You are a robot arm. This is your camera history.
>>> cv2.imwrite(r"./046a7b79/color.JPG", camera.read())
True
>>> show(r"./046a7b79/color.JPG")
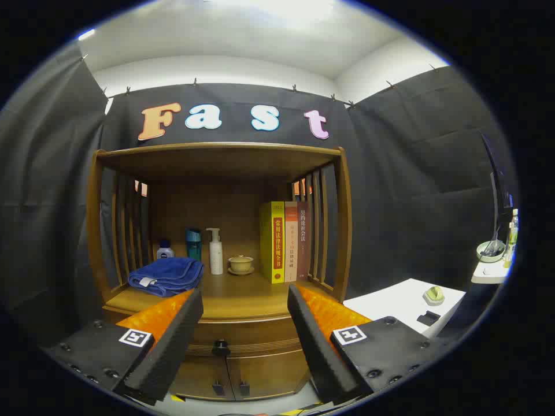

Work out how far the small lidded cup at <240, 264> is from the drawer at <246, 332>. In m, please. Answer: ~0.293m
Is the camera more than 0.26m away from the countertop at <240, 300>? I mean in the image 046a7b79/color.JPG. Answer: Yes
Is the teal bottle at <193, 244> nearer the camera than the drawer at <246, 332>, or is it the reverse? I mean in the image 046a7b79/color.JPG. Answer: the drawer
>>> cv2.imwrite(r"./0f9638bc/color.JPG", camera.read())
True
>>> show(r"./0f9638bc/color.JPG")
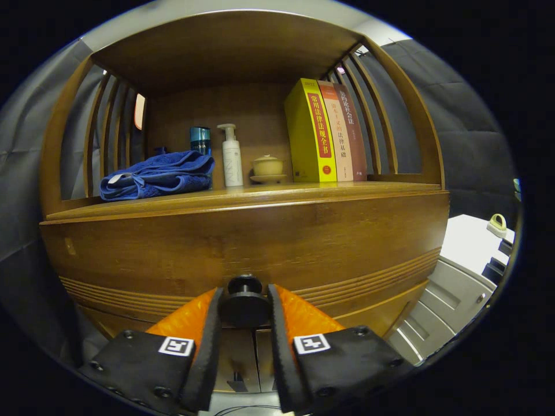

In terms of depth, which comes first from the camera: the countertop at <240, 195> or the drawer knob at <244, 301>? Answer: The drawer knob is nearer the lens.
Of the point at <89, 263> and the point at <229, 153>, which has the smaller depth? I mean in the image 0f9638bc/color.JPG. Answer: The point at <89, 263> is the nearer one.
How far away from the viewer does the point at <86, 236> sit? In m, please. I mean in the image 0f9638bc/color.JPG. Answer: I'd say 0.109m.
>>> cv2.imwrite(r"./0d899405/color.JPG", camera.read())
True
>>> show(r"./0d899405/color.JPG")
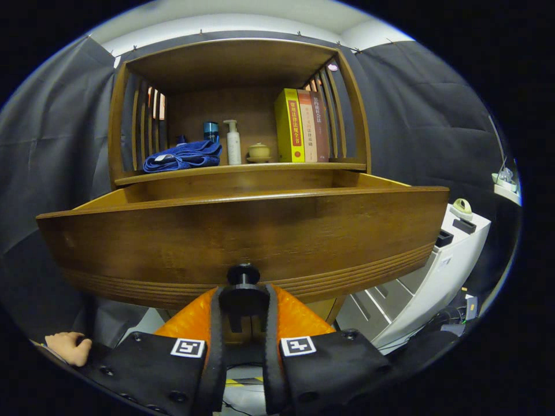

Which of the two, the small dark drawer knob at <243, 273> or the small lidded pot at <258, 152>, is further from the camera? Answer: The small lidded pot is further away.
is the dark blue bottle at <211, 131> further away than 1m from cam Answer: No
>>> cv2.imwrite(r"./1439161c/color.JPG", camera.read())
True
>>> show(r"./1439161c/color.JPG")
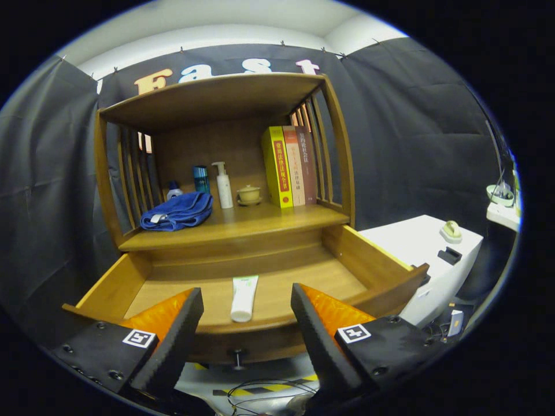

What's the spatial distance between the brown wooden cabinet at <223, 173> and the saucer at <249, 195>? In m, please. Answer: Looks like 0.134m.
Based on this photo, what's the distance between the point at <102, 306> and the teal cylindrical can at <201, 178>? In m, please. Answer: Just about 0.540m.
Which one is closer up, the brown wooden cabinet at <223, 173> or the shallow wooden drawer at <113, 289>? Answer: It's the shallow wooden drawer.
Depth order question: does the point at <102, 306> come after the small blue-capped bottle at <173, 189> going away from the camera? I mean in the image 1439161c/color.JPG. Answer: No
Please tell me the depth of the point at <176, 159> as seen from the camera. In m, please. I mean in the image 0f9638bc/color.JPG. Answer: It's 0.272m away.
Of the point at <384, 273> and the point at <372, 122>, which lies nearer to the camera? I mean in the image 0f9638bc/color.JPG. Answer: the point at <384, 273>
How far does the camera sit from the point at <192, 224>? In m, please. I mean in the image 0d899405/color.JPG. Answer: Looks like 0.137m.
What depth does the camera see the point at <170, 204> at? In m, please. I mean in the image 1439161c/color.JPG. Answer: It's 0.463m away.
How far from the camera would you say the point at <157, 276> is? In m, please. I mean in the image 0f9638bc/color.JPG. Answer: Approximately 0.128m.
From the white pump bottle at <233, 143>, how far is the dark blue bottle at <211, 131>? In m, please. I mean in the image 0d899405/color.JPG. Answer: About 0.093m, straight-line.
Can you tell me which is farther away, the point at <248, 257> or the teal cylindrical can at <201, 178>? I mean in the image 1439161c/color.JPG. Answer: Looks like the teal cylindrical can at <201, 178>.
